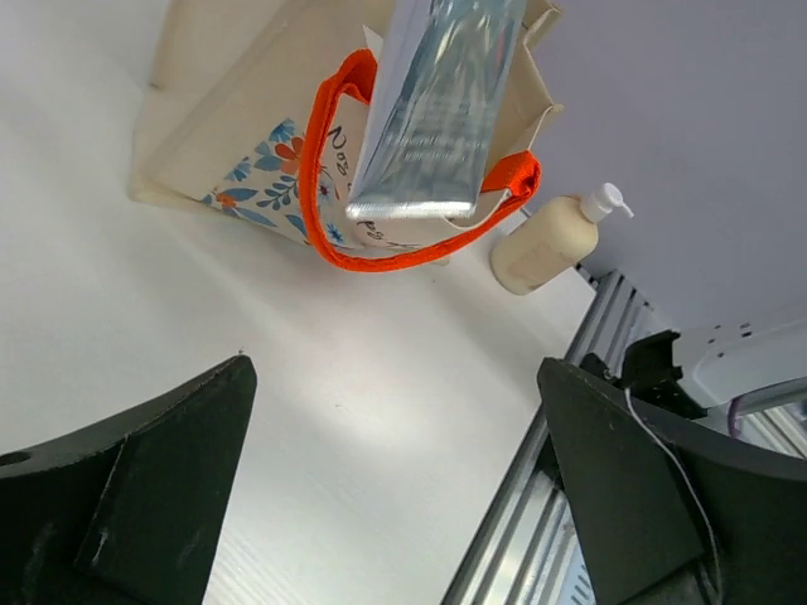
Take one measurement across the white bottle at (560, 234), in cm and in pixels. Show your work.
Actual size: about 17.2 cm
Edges: (501, 282), (617, 189)
Size in pixels = sqrt((617 - 501)^2 + (282 - 189)^2) = 149 px
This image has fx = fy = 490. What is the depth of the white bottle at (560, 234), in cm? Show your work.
Depth = focal length * actual size / size in pixels = 490 * 17.2 / 149 = 56.6 cm
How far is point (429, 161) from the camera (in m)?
0.228
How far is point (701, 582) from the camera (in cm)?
7.3
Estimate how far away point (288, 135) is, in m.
0.381
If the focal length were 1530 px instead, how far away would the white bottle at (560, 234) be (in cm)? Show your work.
Depth = focal length * actual size / size in pixels = 1530 * 17.2 / 149 = 176.6 cm
